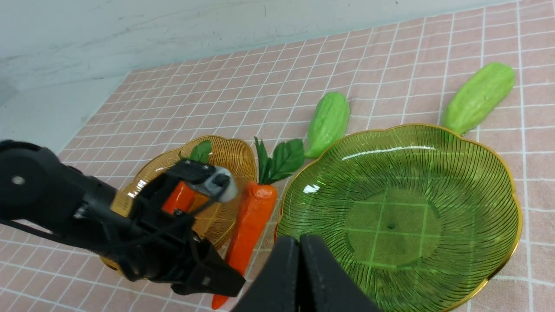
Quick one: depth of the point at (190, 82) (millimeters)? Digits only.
913
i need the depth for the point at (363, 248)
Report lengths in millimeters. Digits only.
436
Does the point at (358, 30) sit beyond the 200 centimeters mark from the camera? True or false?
false
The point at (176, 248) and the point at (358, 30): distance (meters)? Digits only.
0.597
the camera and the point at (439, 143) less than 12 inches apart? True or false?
false
